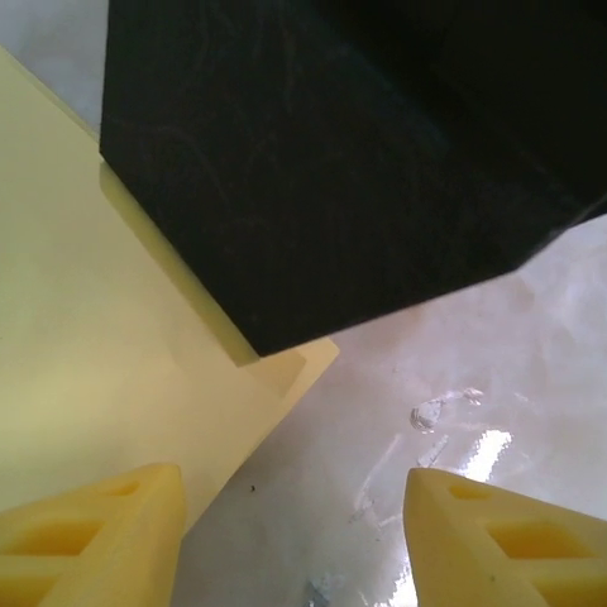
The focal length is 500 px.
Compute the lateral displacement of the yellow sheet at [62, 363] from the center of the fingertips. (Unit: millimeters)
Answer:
Measured left/right from the fingertips, the yellow sheet at [62, 363] sits 56 mm to the left.
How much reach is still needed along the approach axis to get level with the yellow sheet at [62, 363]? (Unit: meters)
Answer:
The forward distance from the fingertips along the gripper's pointing direction to the yellow sheet at [62, 363] is 0.031 m.
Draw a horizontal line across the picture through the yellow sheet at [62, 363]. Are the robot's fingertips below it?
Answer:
Yes.
